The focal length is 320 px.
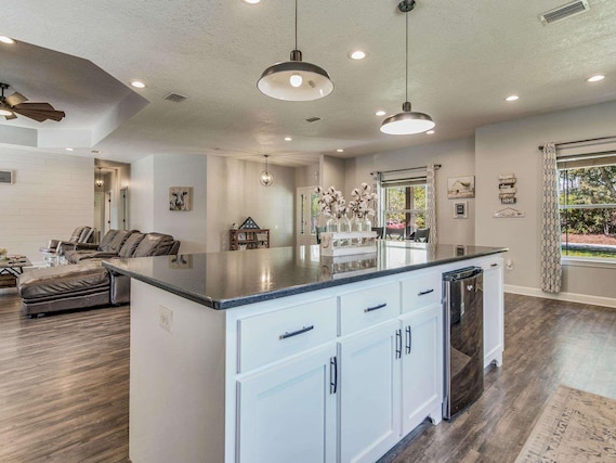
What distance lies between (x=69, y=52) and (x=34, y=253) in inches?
274

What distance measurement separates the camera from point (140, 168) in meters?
8.65

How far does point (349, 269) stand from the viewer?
1543mm

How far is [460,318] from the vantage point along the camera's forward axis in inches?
75.9

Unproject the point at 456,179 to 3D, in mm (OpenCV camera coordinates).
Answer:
(2964, -1038, 6269)

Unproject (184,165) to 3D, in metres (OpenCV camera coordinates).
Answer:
(-2.97, -1.60, 7.85)

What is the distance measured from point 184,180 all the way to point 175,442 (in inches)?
289

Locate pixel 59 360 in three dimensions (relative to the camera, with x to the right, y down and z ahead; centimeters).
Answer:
(-211, 109, 279)

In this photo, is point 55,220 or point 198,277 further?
point 55,220

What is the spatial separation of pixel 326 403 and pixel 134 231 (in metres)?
6.91

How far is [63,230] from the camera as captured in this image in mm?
8369

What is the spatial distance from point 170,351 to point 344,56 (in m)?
2.95

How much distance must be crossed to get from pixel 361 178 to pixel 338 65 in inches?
189

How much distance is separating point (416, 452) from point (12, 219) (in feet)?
31.9

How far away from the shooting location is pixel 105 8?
2412 mm

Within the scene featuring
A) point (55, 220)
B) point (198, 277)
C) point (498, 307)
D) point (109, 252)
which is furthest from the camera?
point (55, 220)

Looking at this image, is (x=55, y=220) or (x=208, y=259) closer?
(x=208, y=259)

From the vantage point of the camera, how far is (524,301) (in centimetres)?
455

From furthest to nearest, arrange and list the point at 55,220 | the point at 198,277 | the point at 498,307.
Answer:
the point at 55,220, the point at 498,307, the point at 198,277

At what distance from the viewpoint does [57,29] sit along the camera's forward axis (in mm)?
2694

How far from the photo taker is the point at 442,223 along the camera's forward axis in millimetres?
6537

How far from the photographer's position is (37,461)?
5.41 feet

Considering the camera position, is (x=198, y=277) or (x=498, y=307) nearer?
(x=198, y=277)
